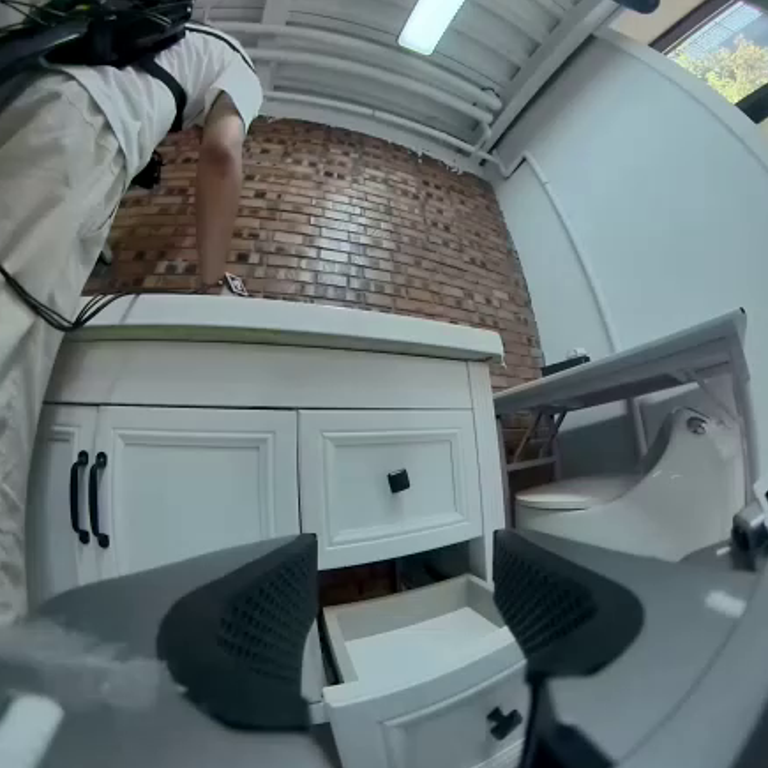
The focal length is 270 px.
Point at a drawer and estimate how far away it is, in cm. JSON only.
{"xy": [361, 521], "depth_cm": 35.3}
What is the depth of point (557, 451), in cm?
101.7
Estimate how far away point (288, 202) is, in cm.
89.6
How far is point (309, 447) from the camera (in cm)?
34.8
